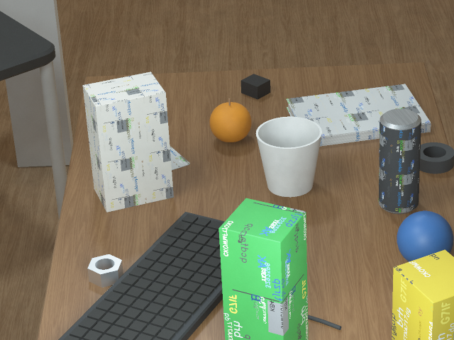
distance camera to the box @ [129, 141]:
1.79 m
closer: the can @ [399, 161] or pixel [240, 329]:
pixel [240, 329]
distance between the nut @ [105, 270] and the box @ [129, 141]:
0.20 m
